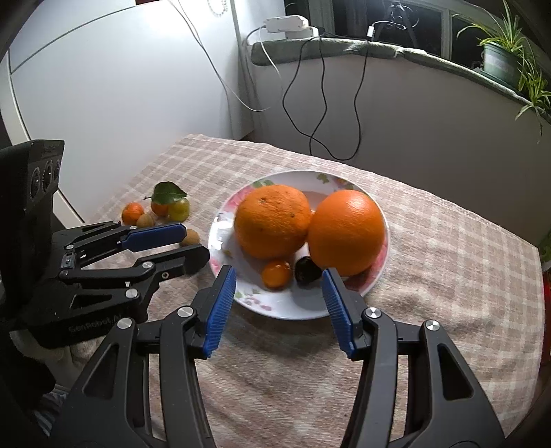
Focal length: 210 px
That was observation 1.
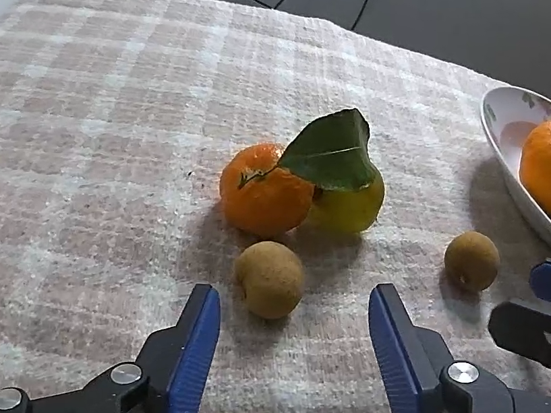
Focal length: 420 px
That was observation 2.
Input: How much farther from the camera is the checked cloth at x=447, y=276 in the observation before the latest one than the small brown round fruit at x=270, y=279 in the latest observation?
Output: 3.2 centimetres.
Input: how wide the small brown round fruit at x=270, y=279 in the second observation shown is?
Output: 2.3 centimetres.
